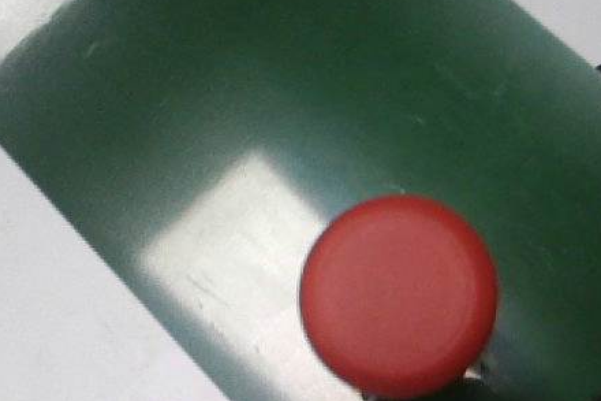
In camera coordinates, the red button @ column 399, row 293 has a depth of 11.6 cm.
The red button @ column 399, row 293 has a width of 3.5 cm.
